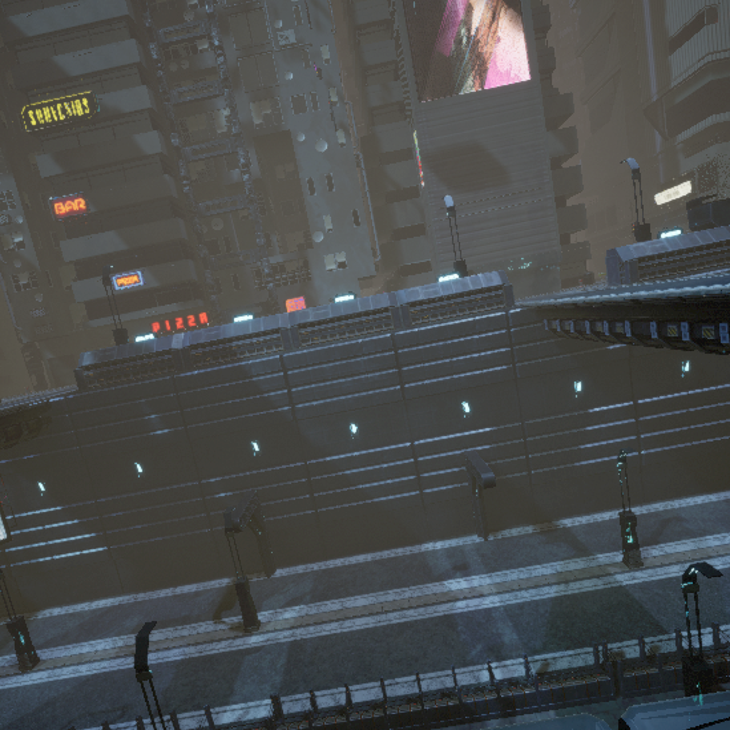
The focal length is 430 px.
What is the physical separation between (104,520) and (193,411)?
325 inches

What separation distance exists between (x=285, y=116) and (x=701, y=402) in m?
33.5

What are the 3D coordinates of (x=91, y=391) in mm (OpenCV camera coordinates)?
(-14817, 1465, 22708)

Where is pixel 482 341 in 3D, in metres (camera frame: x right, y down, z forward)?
(6.11, -1.22, 22.42)

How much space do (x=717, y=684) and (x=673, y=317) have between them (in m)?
11.4

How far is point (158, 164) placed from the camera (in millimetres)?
30859

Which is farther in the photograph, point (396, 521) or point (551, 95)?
point (551, 95)

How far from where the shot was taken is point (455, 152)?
105 feet

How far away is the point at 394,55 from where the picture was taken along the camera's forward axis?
112ft

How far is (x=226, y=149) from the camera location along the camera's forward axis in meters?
31.5

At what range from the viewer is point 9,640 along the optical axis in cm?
2177

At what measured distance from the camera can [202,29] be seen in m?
30.6

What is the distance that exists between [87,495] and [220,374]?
1048 centimetres

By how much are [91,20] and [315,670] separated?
41.4 metres

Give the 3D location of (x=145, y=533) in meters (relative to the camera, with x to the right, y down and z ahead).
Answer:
(-12.38, 9.55, 23.51)

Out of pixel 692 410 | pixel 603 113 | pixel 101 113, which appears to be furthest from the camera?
pixel 603 113

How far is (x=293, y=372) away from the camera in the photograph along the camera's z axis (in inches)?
887

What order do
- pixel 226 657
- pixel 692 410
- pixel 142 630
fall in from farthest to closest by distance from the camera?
pixel 692 410 → pixel 226 657 → pixel 142 630

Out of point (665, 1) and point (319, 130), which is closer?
point (319, 130)

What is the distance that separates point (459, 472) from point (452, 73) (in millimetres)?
47451

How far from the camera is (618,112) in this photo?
5228 centimetres

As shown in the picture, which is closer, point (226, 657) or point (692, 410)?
point (226, 657)

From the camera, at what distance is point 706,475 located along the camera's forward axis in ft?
77.2
